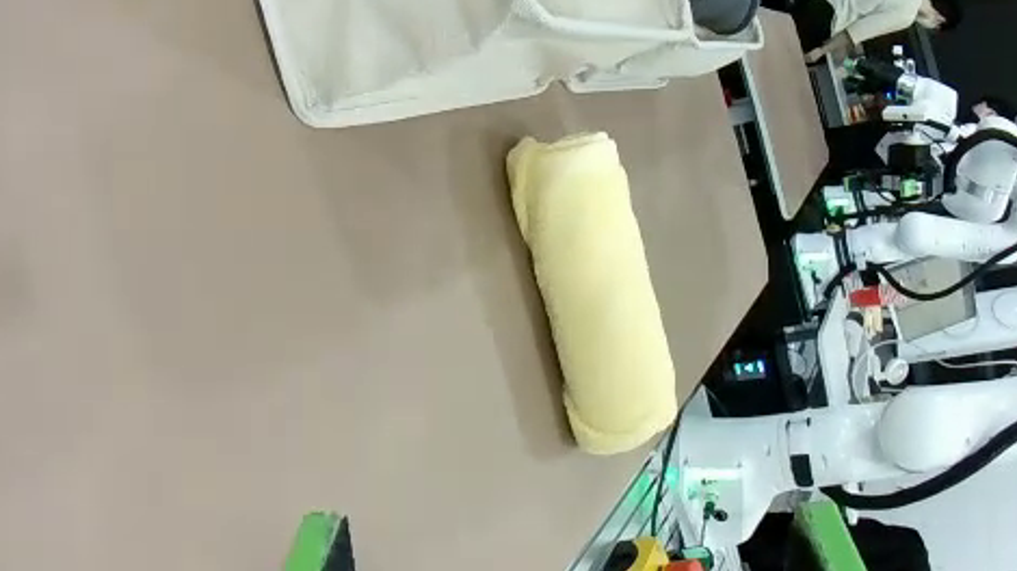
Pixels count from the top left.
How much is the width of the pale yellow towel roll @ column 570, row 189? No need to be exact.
Around 3 inches.
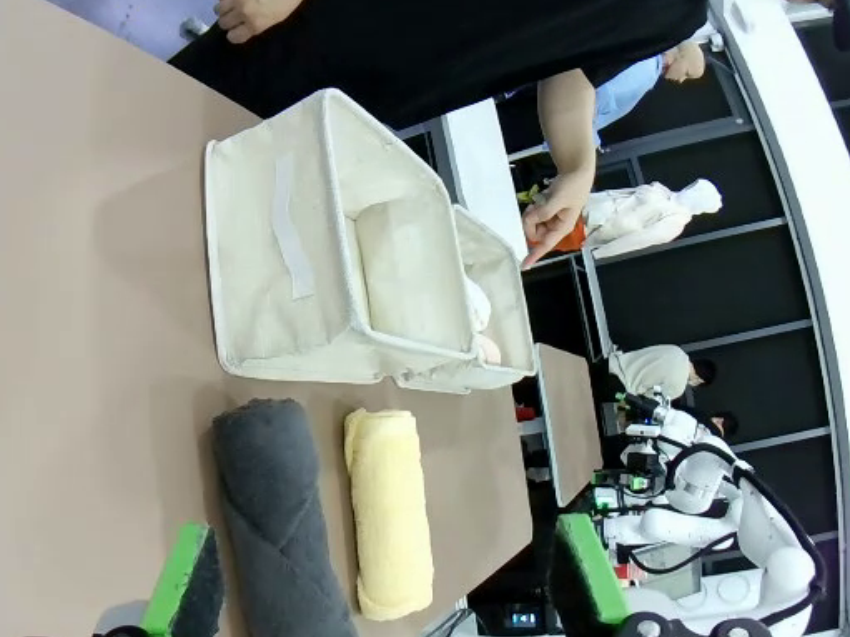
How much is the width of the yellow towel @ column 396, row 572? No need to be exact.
Around 3 inches.
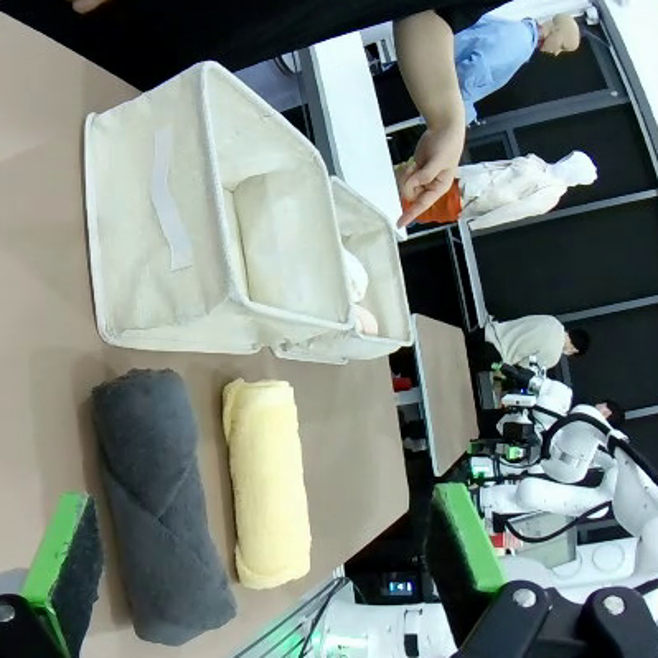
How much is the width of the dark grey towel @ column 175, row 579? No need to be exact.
Around 3 inches.
